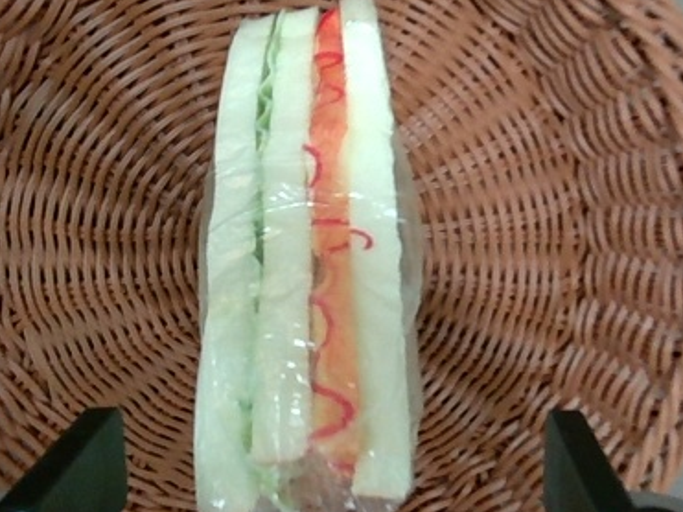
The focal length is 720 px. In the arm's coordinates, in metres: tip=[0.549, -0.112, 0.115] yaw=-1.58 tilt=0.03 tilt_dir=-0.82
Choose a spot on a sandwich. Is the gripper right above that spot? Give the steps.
Sandwich: at (308, 291)
Where the gripper would land: (340, 420)
Error right in the image: about -0.007 m
Error up in the image: about 0.028 m
Image right, in the arm's axes = (cos(yaw), sin(yaw)) = (cos(-1.58), sin(-1.58)) = (-0.009, -1.000)
Image up, in the arm's axes = (-sin(yaw), cos(yaw)) = (1.000, -0.009)
Move = error right * image right + error up * image up = -0.007 * (-0.009, -1.000) + 0.028 * (1.000, -0.009) = (0.028, 0.007) m
Goal = tip + move = (0.549, -0.112) + (0.028, 0.007) = (0.577, -0.105) m
Distance to move = sqrt(0.028^2 + 0.007^2) = 0.029 m
Lined up (within 0.02 m)? 0.029 >= 0.02, so no
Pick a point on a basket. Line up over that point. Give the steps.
Basket: at (573, 111)
Where the gripper would land: (340, 420)
Error right in the image: about 0.078 m
Error up in the image: about 0.067 m
Image right, in the arm's axes = (cos(yaw), sin(yaw)) = (cos(-1.58), sin(-1.58)) = (-0.009, -1.000)
Image up, in the arm's axes = (-sin(yaw), cos(yaw)) = (1.000, -0.009)
Move = error right * image right + error up * image up = 0.078 * (-0.009, -1.000) + 0.067 * (1.000, -0.009) = (0.066, -0.079) m
Goal = tip + move = (0.549, -0.112) + (0.066, -0.079) = (0.615, -0.191) m
Distance to move = sqrt(0.066^2 + (-0.079)^2) = 0.103 m
Already lined up (within 0.02 m)? 0.103 >= 0.02, so no
